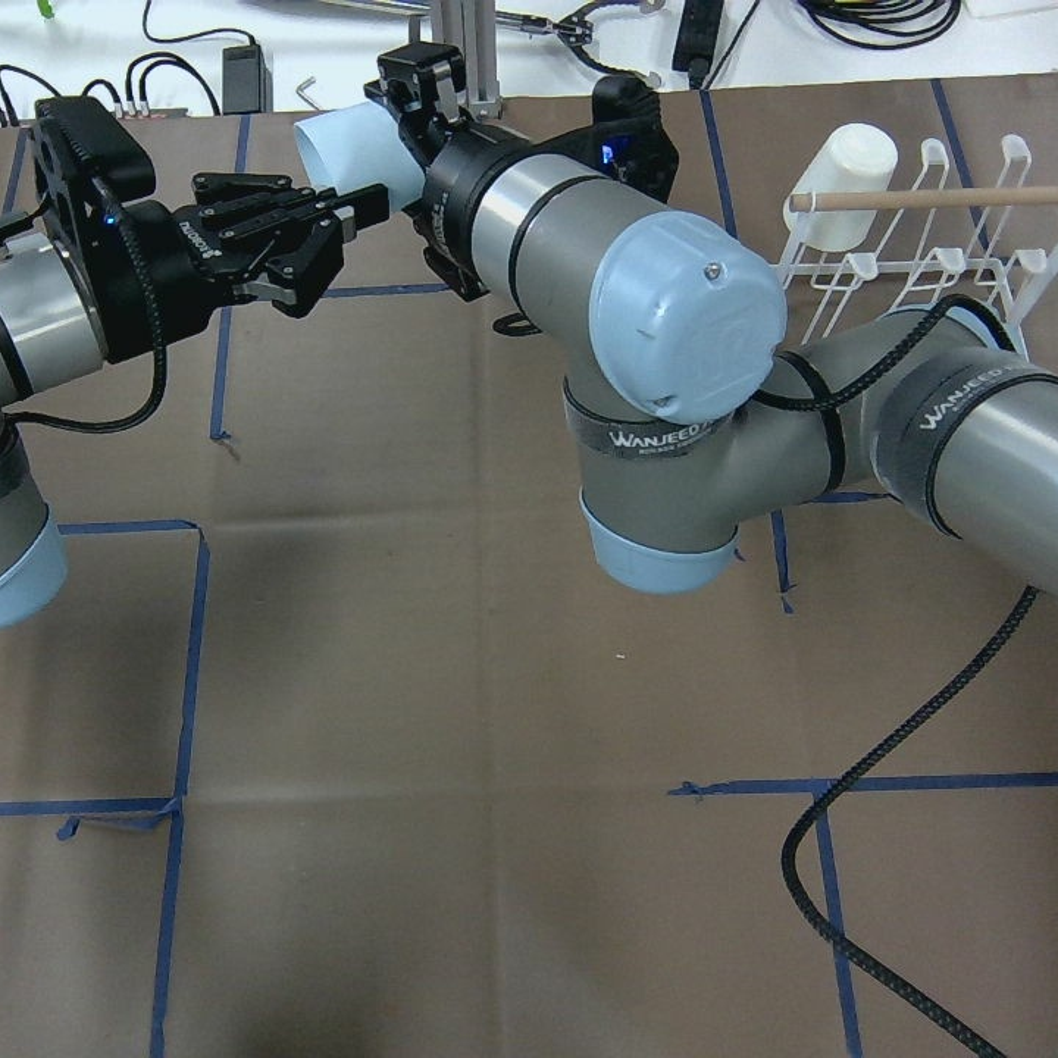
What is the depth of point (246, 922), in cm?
76.0
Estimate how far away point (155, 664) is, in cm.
84.0
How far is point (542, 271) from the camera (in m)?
0.449
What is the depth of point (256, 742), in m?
0.811
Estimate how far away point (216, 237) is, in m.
0.562
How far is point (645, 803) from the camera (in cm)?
77.6
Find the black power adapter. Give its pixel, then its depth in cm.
(247, 81), 120.1 cm
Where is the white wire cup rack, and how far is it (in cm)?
(1019, 218), 98.3 cm
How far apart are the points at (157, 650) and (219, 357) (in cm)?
28.8
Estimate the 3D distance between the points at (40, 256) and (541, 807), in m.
0.516
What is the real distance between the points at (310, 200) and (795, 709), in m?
0.523
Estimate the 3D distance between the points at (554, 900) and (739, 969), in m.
0.137
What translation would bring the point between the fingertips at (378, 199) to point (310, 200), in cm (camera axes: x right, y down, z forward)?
-3.7, 0.7, -2.0
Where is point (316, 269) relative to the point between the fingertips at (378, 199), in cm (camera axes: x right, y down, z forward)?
-2.9, 5.6, -5.5
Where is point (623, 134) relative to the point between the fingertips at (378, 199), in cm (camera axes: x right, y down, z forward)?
13.2, -0.6, -8.5
